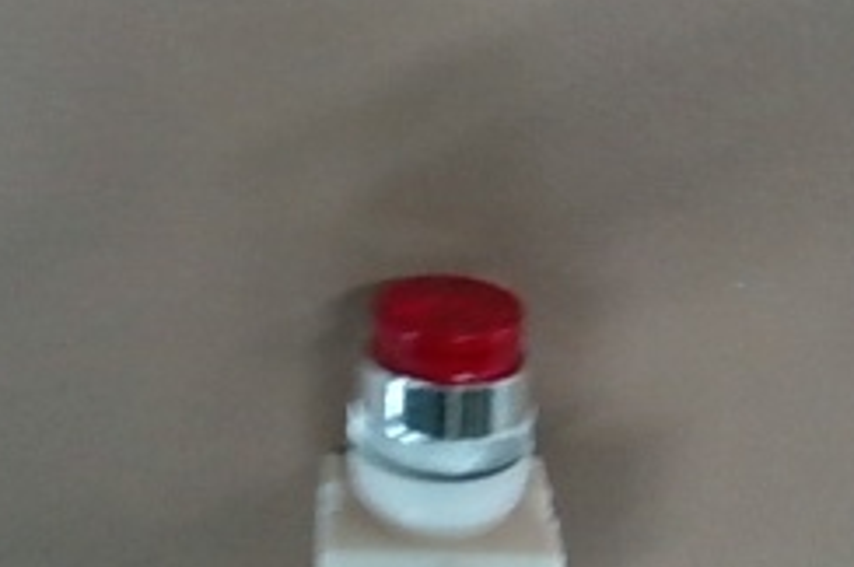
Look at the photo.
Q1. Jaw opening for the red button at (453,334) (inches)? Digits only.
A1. 0.8

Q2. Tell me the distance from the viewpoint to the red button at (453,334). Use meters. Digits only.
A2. 0.198

